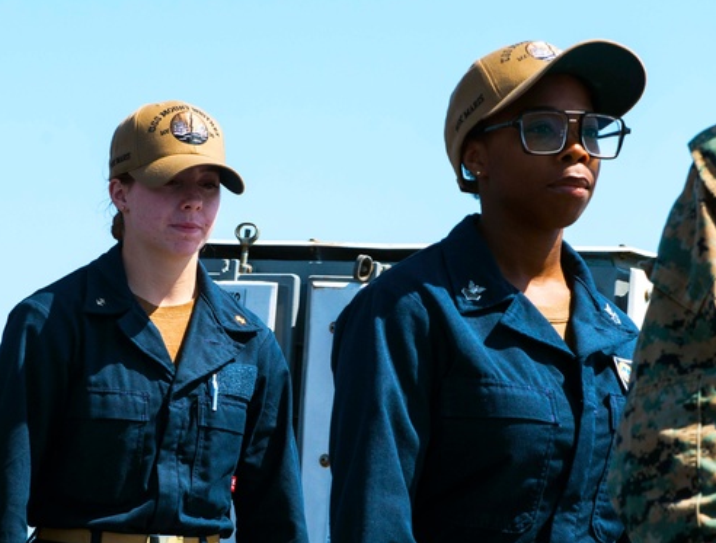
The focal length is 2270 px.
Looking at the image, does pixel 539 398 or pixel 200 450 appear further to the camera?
pixel 200 450

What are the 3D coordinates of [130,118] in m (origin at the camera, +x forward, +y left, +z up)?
(6.31, 0.63, 0.42)

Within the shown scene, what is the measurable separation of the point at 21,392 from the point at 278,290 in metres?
1.77

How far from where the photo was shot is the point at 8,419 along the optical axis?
19.2 ft

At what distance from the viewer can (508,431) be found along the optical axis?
4731mm

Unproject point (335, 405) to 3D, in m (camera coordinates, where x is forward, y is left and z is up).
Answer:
(4.80, 0.05, -0.28)

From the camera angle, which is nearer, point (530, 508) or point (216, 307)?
point (530, 508)

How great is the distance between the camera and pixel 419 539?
476 cm

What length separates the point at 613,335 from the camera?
5039mm

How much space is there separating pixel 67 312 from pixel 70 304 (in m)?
0.03

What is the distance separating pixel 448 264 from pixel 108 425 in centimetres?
133

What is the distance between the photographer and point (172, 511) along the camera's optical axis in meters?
5.84

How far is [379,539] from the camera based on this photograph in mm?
4503

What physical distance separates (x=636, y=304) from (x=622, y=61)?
1989mm

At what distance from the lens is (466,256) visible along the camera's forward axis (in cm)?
496

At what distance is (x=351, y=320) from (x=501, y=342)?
0.33m

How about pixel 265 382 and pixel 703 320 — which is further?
pixel 265 382

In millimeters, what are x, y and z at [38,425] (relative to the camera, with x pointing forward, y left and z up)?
(5873, 819, -396)

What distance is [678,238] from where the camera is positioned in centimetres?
324

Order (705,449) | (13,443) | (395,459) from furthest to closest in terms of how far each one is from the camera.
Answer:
(13,443), (395,459), (705,449)

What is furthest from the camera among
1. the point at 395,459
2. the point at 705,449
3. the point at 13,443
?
the point at 13,443

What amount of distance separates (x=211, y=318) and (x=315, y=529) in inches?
51.7

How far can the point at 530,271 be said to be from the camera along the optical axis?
16.7ft
